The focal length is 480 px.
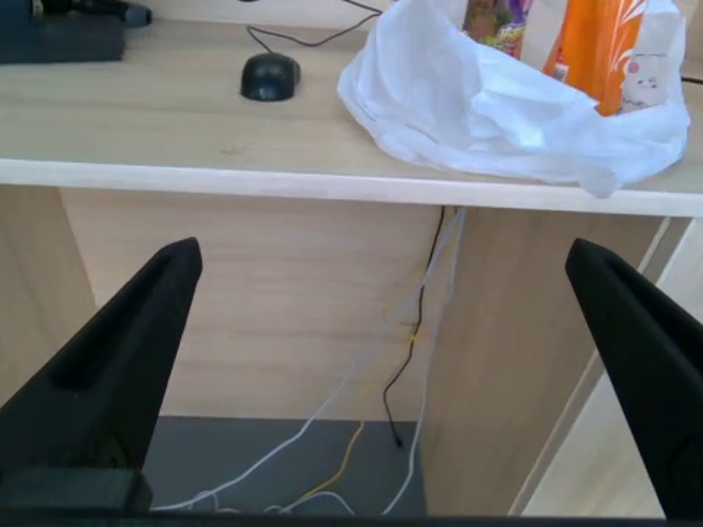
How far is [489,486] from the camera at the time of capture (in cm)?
72.8

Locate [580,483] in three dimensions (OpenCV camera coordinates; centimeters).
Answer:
(28.7, 27.6, 58.7)

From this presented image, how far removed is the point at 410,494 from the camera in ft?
3.746

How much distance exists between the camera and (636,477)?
58.1 centimetres

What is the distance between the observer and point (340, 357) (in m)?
1.140

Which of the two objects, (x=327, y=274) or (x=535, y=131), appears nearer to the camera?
(x=535, y=131)

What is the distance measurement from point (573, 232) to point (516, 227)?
0.501 feet

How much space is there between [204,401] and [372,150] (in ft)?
3.506

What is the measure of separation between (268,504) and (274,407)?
0.235 metres

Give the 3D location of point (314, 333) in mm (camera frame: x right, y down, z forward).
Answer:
(-85, 161, 1093)

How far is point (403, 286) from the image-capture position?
1.007m

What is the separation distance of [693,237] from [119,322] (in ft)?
1.364

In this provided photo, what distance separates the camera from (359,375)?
1.170 m

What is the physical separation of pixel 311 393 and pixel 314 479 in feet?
0.674

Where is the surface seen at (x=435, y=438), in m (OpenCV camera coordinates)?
(0.190, 0.395, 1.065)

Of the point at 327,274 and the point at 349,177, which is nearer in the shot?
the point at 349,177

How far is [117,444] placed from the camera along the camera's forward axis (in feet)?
0.270

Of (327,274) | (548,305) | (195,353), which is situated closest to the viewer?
(548,305)

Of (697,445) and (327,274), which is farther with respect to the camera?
(327,274)

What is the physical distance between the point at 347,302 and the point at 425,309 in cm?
17.0

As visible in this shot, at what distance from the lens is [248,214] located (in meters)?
0.910

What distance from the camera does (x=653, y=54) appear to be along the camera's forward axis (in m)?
0.441

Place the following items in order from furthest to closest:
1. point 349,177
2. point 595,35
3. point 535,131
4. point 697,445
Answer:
point 595,35
point 349,177
point 535,131
point 697,445
